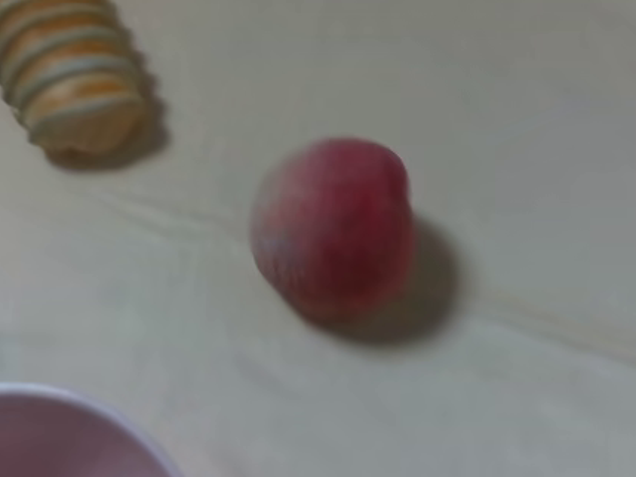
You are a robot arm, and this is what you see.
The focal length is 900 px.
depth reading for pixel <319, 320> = 388 millimeters.
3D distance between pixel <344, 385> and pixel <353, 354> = 14 millimeters.
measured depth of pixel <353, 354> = 381 millimeters.
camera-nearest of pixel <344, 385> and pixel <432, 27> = Pixel <344, 385>.
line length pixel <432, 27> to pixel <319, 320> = 171 millimeters.
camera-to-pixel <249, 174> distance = 425 millimeters.
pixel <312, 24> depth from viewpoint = 466 millimeters.
